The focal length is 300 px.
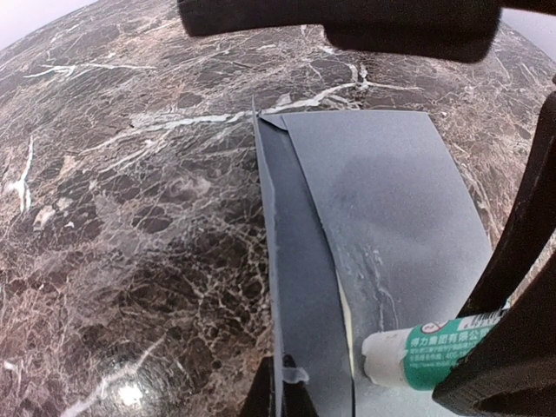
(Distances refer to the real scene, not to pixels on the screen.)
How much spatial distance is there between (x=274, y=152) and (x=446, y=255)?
3.87 inches

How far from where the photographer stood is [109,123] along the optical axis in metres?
0.165

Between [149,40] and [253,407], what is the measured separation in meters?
0.274

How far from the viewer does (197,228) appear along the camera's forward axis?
5.09 inches

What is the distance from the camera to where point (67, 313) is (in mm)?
107

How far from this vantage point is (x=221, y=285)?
117 mm

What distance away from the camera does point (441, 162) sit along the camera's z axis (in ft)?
0.488

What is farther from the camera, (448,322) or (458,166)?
(458,166)

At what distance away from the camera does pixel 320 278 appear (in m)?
0.116

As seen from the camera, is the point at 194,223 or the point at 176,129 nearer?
the point at 194,223

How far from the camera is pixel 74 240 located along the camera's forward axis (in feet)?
0.411

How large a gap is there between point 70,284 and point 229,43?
0.661 ft

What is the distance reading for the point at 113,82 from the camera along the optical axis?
18.9 centimetres

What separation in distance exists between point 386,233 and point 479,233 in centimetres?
5.5

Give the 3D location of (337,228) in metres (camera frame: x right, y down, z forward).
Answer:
(0.029, 0.008, 0.127)

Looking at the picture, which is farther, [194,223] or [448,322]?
[194,223]

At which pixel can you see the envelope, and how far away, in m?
[391,199], 0.135 m

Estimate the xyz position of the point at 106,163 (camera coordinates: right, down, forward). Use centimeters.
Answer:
(-9.2, -2.6, 14.9)
